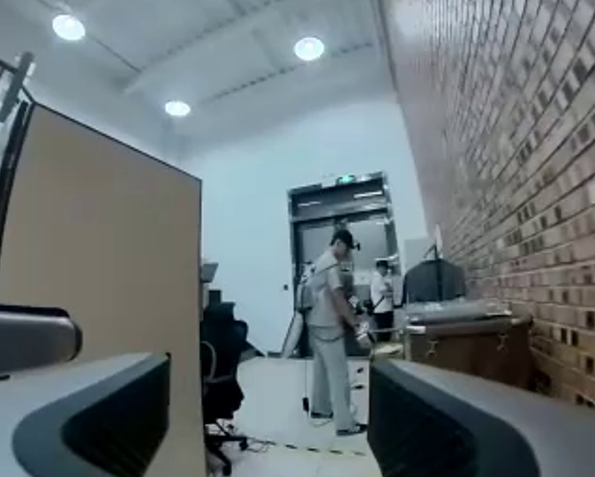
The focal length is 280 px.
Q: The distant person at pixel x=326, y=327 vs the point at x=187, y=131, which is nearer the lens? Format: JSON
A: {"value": "distant person at pixel x=326, y=327"}
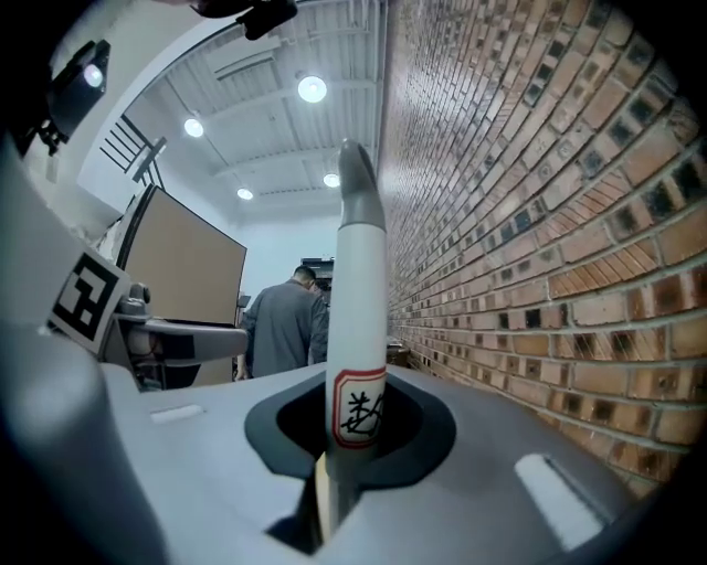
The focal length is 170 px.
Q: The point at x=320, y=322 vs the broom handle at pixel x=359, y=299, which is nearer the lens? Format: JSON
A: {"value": "broom handle at pixel x=359, y=299"}
